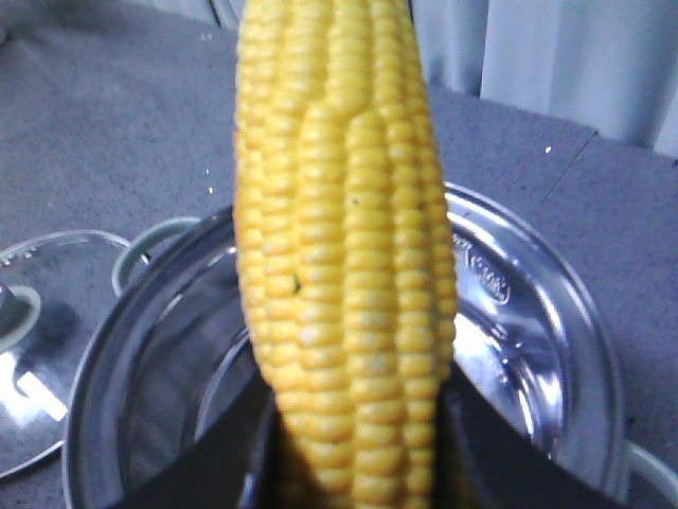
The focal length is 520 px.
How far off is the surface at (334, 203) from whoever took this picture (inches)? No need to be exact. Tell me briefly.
The distance from the camera to the surface at (334, 203) is 3 inches.
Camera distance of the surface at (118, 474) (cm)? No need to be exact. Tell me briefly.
From the viewpoint of this photo, the surface at (118, 474) is 23 centimeters away.
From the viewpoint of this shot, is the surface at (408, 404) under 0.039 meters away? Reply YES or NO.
NO
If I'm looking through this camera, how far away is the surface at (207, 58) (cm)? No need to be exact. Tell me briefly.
From the lens, the surface at (207, 58) is about 75 centimeters away.
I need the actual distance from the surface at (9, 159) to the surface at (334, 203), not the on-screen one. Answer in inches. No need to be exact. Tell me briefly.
The Euclidean distance from the surface at (9, 159) to the surface at (334, 203) measures 28 inches.
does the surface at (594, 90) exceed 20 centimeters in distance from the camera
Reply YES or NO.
YES
